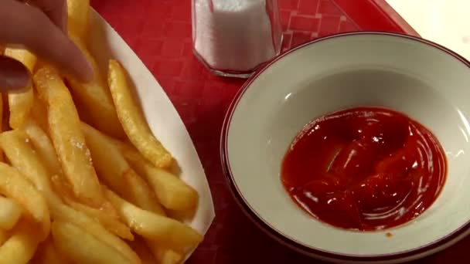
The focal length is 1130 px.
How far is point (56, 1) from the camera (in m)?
0.488
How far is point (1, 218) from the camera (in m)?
0.469
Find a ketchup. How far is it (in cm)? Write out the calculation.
Location: (365, 169)
Edge pixels: (281, 169), (445, 167)
Span in the image = √((445 - 281)² + (169 - 167)²) = 164 px
Actual span ≈ 7.6 cm
Depth = focal length × actual span / span in the image = 1130 × 7.6 / 164 = 52.4 cm
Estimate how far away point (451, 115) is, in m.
0.534
